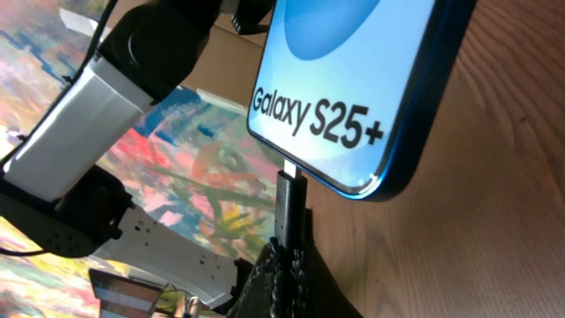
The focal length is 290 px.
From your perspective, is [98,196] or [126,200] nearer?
[98,196]

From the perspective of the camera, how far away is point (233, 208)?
1308 millimetres

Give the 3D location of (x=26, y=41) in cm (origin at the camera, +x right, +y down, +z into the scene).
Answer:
(-75.4, -34.4, 84.4)

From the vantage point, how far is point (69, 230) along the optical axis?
0.298m

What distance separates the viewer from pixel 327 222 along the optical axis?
56.0 cm

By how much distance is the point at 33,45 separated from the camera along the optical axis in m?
0.850

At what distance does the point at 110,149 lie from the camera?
1085 millimetres

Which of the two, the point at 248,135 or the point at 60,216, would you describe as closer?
the point at 60,216

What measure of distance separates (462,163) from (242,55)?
659 mm

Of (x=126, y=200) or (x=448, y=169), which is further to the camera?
(x=126, y=200)

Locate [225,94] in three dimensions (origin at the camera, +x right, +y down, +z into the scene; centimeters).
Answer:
(-16.4, -19.2, 86.6)

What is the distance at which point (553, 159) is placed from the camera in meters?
0.241

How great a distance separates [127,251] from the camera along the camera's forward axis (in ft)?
1.149

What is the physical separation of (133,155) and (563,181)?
3.856 ft

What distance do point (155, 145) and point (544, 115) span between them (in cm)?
106.2

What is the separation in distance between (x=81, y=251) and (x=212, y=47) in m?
0.647

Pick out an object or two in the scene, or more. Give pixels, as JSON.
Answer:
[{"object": "charger", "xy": [290, 210]}, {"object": "phone", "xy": [353, 88]}]

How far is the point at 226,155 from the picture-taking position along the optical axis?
1082 mm
